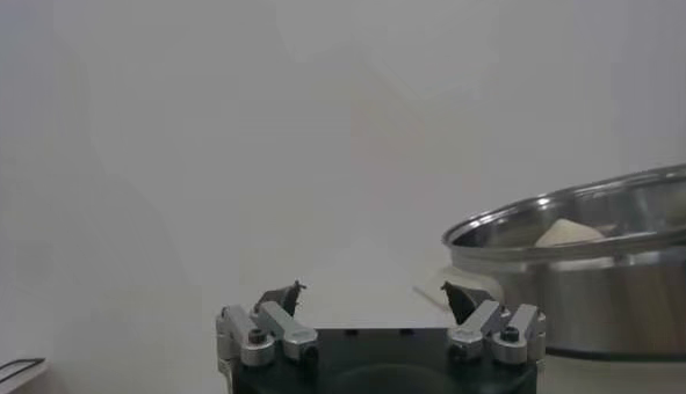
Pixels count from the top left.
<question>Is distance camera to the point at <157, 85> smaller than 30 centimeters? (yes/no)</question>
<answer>No.</answer>
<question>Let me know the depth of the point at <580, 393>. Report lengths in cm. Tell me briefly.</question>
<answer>The camera sees the point at <580, 393> at a depth of 23.4 centimeters.</answer>
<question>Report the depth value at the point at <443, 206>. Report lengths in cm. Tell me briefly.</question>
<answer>The point at <443, 206> appears at a camera distance of 68.5 centimeters.</answer>
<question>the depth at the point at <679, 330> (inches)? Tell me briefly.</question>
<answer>The point at <679, 330> appears at a camera distance of 7.7 inches.</answer>
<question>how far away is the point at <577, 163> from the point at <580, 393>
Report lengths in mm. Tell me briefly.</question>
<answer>The distance separating the point at <580, 393> and the point at <577, 163> is roughly 561 millimeters.</answer>
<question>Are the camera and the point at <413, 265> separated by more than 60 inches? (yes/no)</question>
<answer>No.</answer>
